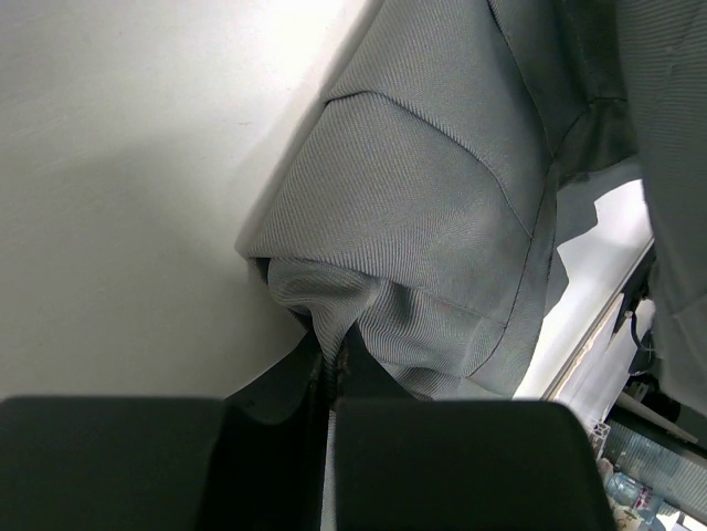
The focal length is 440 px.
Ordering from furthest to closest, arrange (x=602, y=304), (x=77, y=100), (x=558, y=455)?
(x=602, y=304) > (x=77, y=100) > (x=558, y=455)

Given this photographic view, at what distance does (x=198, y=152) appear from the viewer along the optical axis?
0.320 feet

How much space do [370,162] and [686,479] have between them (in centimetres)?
459.1

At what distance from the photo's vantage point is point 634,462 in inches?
145.09

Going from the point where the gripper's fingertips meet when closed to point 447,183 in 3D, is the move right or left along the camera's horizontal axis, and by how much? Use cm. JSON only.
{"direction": "right", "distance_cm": 3.8}

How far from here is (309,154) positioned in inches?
4.56

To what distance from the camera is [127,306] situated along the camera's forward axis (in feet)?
0.323

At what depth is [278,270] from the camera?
0.388 ft

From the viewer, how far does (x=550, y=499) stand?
0.029 meters

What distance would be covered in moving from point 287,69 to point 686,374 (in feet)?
0.641

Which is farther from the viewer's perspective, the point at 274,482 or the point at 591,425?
the point at 591,425

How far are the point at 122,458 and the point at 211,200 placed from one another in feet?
0.266

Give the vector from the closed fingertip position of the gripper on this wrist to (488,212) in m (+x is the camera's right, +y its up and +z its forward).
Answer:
(0.059, 0.039, 0.019)

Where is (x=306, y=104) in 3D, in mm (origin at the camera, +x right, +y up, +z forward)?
(-12, 43, 114)

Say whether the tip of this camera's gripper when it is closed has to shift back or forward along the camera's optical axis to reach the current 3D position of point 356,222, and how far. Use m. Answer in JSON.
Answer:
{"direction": "back", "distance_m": 0.030}

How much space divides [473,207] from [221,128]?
0.096 m

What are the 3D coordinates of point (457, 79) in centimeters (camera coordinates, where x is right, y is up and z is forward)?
(3.3, 6.0, 13.7)

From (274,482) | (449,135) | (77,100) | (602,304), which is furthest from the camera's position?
(602,304)

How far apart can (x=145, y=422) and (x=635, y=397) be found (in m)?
4.702

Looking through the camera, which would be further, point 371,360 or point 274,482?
point 371,360

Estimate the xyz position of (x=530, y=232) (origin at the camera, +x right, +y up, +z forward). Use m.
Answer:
(0.082, 0.017, 0.200)

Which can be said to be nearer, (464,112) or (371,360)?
(371,360)

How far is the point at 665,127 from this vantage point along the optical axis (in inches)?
5.46

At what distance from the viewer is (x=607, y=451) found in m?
3.828

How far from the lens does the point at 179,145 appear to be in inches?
3.70

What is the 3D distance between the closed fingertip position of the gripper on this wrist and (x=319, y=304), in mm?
30

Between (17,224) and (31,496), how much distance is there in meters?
0.067
